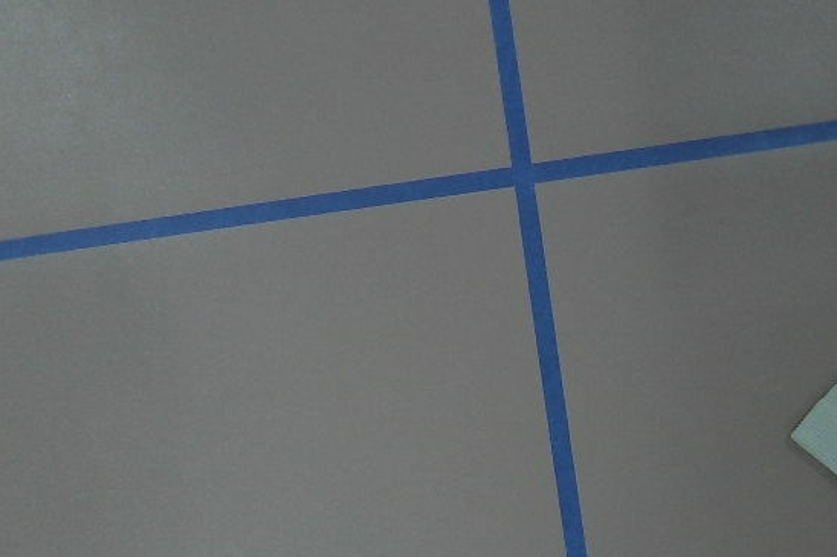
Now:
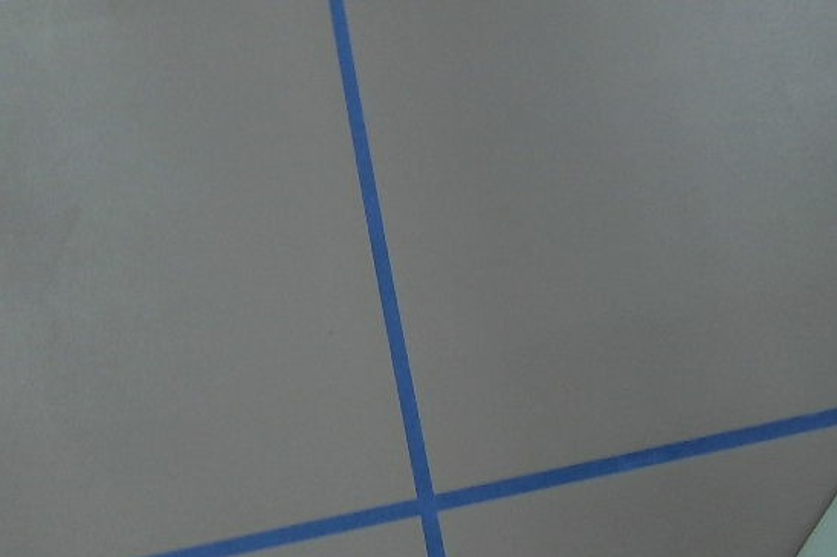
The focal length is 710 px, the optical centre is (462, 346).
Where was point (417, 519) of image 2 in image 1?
[511, 190]
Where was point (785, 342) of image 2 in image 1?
out of view
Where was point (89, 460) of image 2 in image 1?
[125, 99]
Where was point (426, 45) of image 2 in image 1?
out of view
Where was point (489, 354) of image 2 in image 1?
[610, 0]
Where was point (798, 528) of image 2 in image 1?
out of view
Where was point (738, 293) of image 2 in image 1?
out of view
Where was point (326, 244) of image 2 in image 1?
out of view
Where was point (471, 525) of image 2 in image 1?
[573, 202]
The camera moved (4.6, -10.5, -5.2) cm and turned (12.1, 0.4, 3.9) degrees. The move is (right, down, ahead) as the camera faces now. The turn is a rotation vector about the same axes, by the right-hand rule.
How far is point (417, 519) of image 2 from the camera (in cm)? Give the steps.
Match in image 1: (511, 190)
Lens distortion: small
With the camera's turn undone = (511, 190) rotated by (-12.1, -0.4, -3.9) degrees = (499, 340)
Disparity in y = 340 - 519 = -179 px
Pixels from centre = 340 - 346 = -6 px
Depth = (focal length * move down - pixels from centre * move ahead) / disparity = (710 * (-10.5) - (-6) * (-5.2)) / (-179) = (-7455 - 31.2) / (-179) = -7486.2 / (-179) = 41.8 cm
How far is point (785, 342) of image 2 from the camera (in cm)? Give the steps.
Match in image 1: out of view, so can't triangulate
Estimated depth ≈ 43.2 cm
